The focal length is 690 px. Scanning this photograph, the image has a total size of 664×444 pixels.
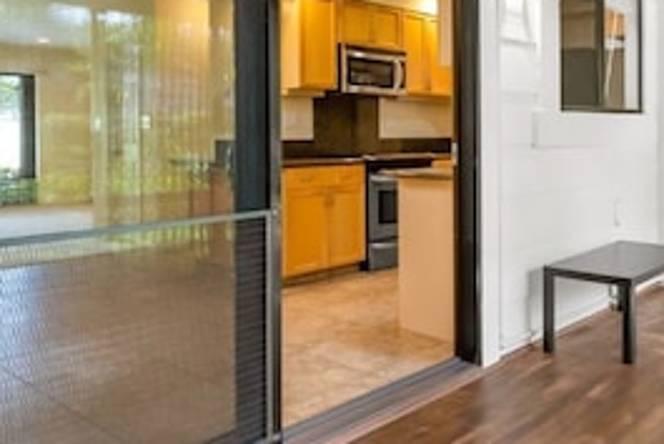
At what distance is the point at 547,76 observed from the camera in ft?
12.2

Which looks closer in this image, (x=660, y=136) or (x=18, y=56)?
(x=18, y=56)

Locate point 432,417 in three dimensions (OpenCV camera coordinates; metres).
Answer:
(0.43, 0.79, 2.94)

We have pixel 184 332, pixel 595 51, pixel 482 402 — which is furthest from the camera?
pixel 595 51

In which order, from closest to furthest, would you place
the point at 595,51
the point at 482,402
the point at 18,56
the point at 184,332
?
the point at 18,56 < the point at 184,332 < the point at 482,402 < the point at 595,51

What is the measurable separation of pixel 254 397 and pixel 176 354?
35 centimetres

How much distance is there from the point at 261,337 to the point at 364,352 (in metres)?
1.30

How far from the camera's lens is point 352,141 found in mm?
6459

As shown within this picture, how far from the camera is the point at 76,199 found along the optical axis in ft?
7.16

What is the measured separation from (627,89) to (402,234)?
1.89 meters

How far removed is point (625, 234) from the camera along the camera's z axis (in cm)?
440

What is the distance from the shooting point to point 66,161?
2.16 metres

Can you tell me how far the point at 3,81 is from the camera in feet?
6.65

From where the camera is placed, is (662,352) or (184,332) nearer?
(184,332)

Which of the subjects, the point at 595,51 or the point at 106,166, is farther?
the point at 595,51

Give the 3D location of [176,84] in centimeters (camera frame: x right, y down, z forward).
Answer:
(-47, -45, 231)

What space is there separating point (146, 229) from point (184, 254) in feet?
0.53

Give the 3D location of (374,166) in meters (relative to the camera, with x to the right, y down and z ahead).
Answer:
(0.40, -0.49, 5.98)

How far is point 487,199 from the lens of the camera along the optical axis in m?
3.39

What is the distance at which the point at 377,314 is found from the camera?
4.53m

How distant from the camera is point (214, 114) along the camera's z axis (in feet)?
7.87

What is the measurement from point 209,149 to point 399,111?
4546 millimetres

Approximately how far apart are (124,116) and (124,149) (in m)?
0.10
